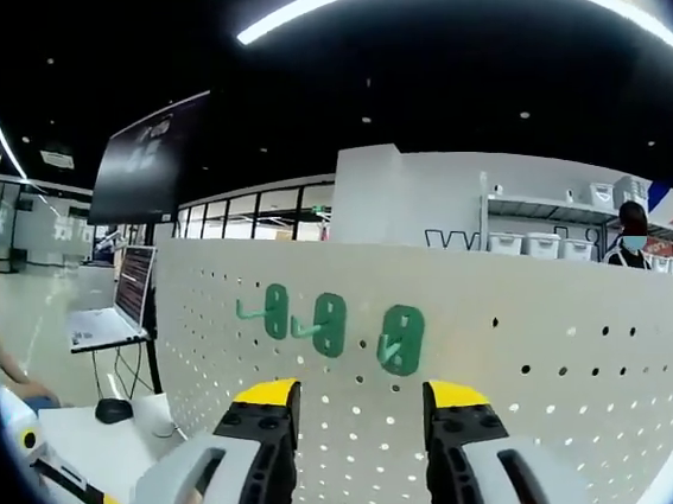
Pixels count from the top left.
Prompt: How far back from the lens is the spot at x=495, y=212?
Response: 1993 millimetres

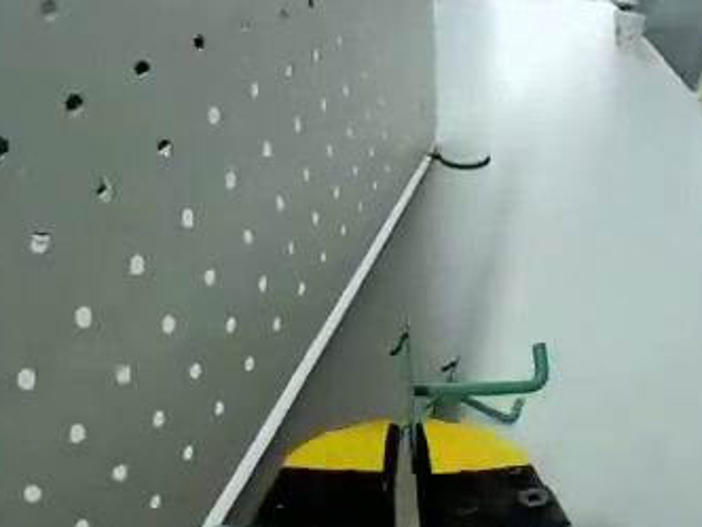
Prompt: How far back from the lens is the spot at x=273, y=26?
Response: 162 millimetres

